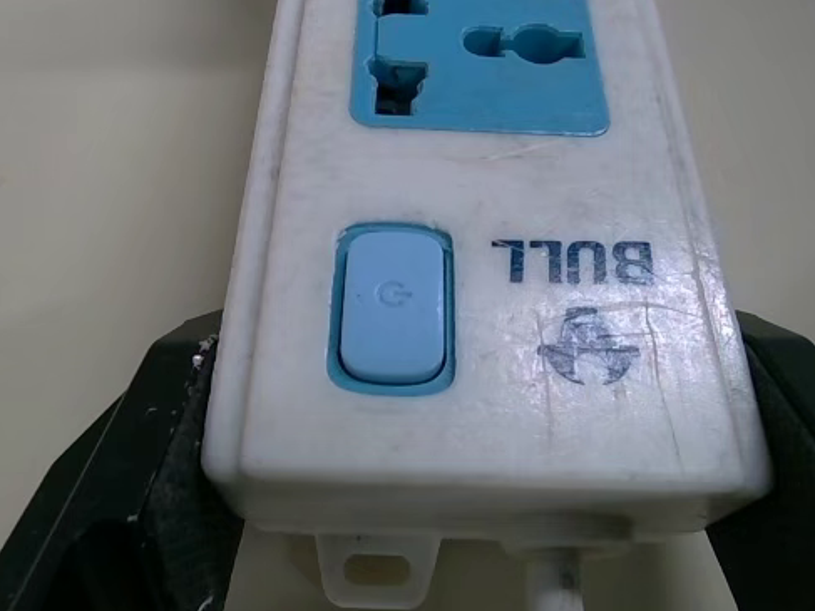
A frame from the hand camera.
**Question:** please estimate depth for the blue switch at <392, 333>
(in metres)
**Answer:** Along the camera's viewing axis, the blue switch at <392, 333> is 0.068 metres out.

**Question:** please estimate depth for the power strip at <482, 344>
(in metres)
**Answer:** Along the camera's viewing axis, the power strip at <482, 344> is 0.068 metres out.

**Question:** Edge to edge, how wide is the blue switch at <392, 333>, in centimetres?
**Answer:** Side to side, the width of the blue switch at <392, 333> is about 1.1 centimetres.

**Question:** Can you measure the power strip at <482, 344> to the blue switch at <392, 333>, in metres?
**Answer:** The power strip at <482, 344> and the blue switch at <392, 333> sit about 0.009 metres from each other.

